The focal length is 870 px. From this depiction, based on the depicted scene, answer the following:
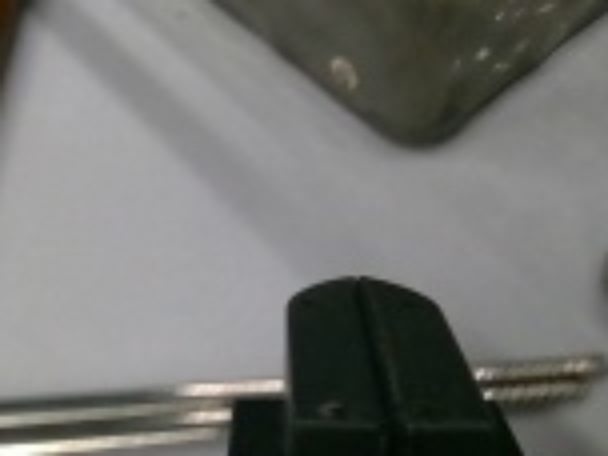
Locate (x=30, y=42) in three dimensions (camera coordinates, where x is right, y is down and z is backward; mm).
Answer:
(-62, -42, -197)

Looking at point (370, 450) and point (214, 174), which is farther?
point (214, 174)

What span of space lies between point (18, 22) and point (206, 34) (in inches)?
1.81

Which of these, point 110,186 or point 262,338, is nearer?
point 262,338

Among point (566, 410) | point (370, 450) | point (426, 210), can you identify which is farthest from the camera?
point (426, 210)

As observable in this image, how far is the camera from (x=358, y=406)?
0.244 ft

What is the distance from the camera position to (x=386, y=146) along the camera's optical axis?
0.17m

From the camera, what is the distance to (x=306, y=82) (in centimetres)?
18.1

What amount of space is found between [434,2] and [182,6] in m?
0.08

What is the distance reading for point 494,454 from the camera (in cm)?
7.3

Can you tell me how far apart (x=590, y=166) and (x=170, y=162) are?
0.262 ft

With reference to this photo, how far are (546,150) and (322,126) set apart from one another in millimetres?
43

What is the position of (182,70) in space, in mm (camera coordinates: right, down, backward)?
(-26, -33, -187)

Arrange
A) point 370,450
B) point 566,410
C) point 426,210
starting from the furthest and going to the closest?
point 426,210
point 566,410
point 370,450

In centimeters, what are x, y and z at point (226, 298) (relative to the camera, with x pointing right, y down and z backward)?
(-1.4, 1.3, -15.6)

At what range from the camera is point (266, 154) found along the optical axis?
17.3cm

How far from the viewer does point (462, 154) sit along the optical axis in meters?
0.17

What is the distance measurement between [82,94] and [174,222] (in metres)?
0.04

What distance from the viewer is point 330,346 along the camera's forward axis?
0.09m

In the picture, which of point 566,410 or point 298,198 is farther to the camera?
point 298,198

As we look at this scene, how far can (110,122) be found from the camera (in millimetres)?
182

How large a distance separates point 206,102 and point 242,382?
6.4cm

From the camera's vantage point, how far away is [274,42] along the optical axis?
7.15 inches
